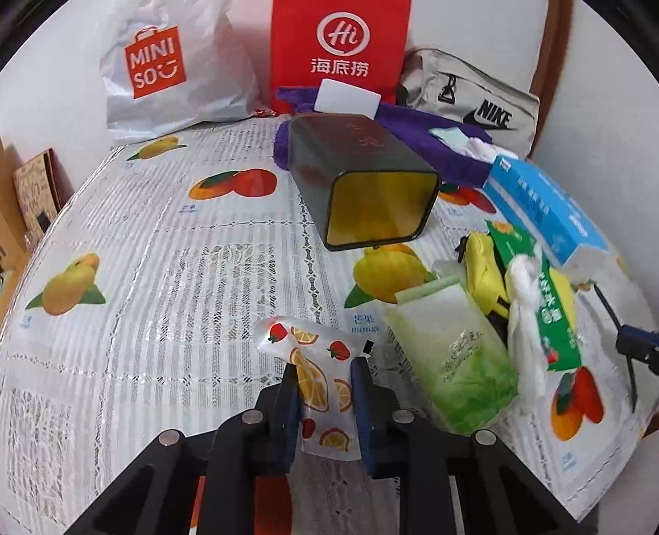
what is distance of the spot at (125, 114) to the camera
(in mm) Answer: 278 mm.
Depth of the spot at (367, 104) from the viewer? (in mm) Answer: 333 mm.
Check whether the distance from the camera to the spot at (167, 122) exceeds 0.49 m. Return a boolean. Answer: False
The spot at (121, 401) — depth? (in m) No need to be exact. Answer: 0.10 m.
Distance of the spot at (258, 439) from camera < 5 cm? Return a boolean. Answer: False
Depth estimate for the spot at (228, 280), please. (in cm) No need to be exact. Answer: 16 cm.
